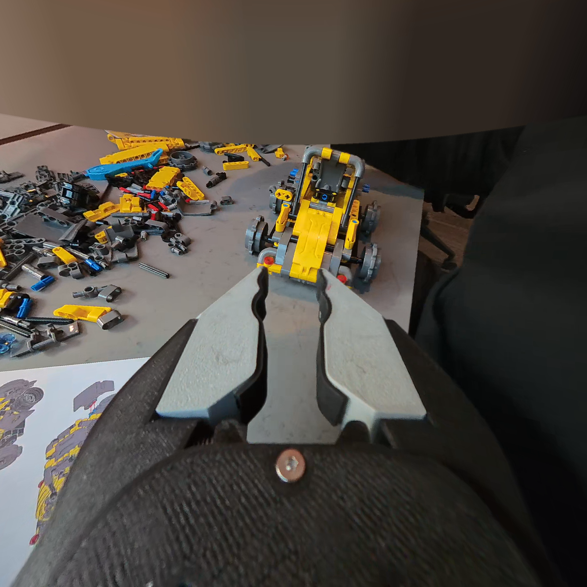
**Question:** Order the spot at (130, 189) and the spot at (472, 382) by distance to the camera: which is closest?
**Answer:** spot at (472, 382)

**Question:** Tell me how far it is between the spot at (62, 377) and the spot at (79, 351). (in cm) Digits only.
**Answer:** 2.0

**Question:** please estimate depth for the spot at (82, 556)
(in cm) Digits only.
**Answer:** 3.9

**Question:** From this vantage point, how far off is the spot at (79, 351)? (in cm) Digits only.
**Answer:** 17.5

